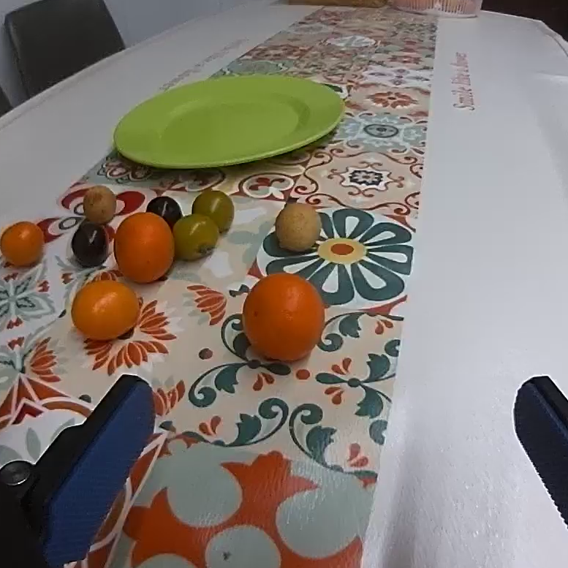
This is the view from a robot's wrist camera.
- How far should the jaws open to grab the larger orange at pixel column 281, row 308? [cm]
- 3.6 cm
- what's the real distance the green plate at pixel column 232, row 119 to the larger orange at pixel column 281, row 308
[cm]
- 28.9 cm
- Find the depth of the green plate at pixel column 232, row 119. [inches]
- 16.8 in
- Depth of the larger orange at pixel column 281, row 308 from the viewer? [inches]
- 7.6 in
